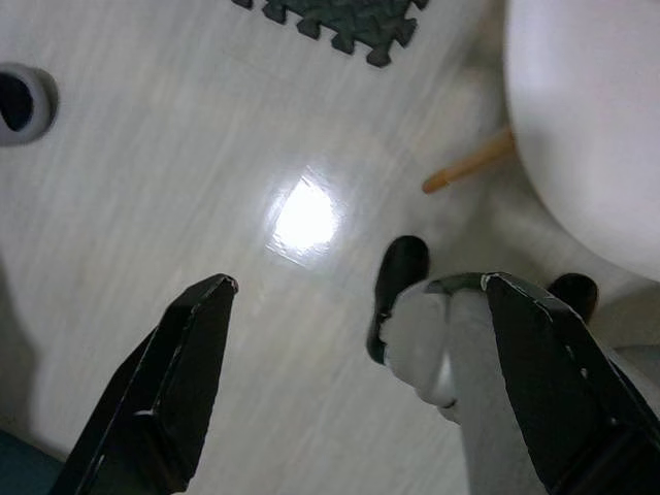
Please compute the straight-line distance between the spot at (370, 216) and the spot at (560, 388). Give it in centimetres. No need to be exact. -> 55
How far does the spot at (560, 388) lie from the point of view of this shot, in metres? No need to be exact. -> 0.08
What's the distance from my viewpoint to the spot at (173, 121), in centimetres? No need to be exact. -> 61
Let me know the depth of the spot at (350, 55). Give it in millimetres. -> 575
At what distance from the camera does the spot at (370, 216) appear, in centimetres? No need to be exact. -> 62
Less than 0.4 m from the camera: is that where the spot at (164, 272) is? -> no
